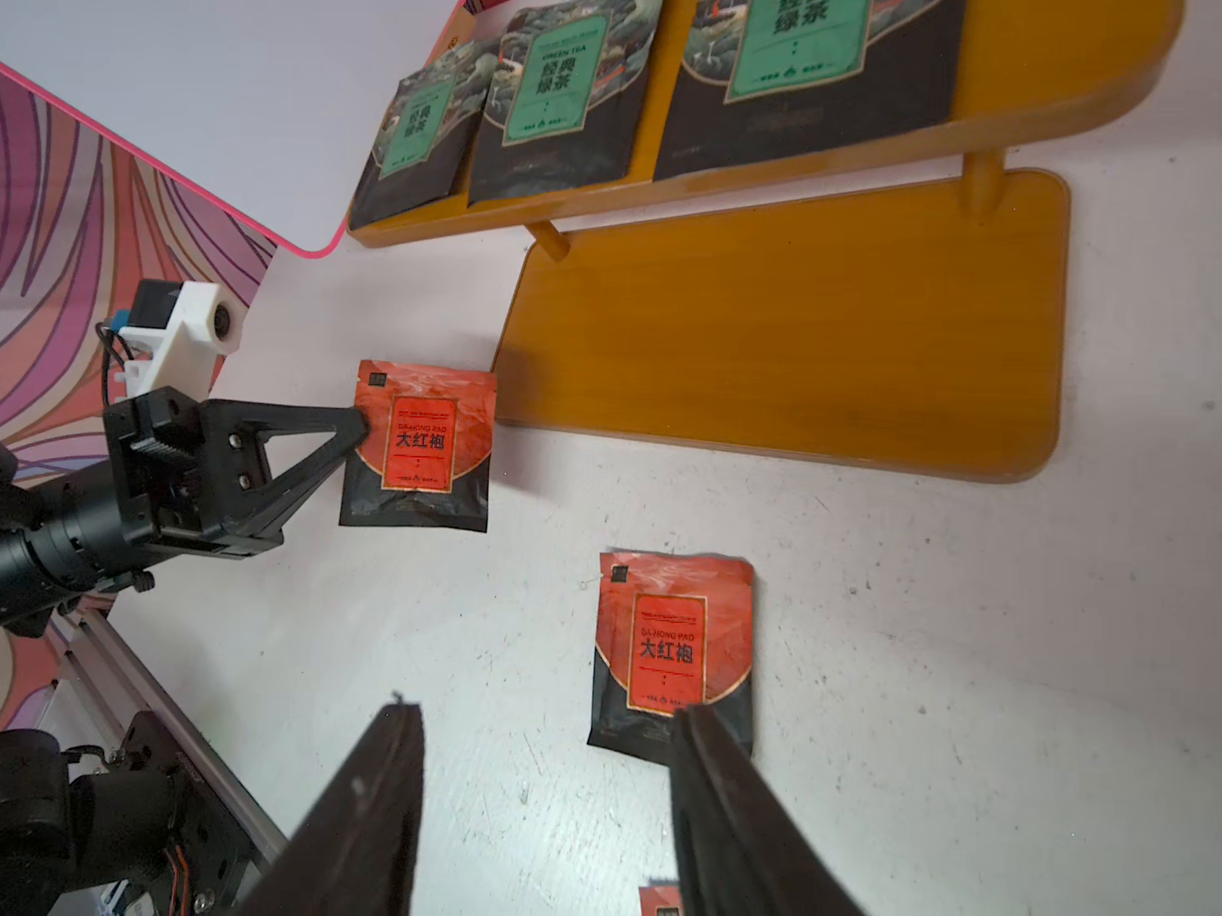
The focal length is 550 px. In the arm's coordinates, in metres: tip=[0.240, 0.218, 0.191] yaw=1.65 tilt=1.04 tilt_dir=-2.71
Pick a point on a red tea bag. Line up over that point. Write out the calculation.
Red tea bag: pixel (672, 647)
Where the gripper would land: (774, 737)
Gap right in the picture: about -0.039 m
Gap up in the picture: about 0.034 m
Picture right, in the arm's axes = (cos(yaw), sin(yaw)) = (cos(1.65), sin(1.65)) = (-0.079, 0.997)
Picture up, in the arm's axes = (-sin(yaw), cos(yaw)) = (-0.997, -0.079)
Move = gap right * picture right + gap up * picture up = -0.039 * (-0.079, 0.997) + 0.034 * (-0.997, -0.079) = (-0.031, -0.042) m
Target = tip + move = (0.240, 0.218) + (-0.031, -0.042) = (0.209, 0.176) m
Length of the move = sqrt((-0.031)^2 + (-0.042)^2) = 0.052 m
Already lined up (within 0.02 m)? 0.052 >= 0.02, so no
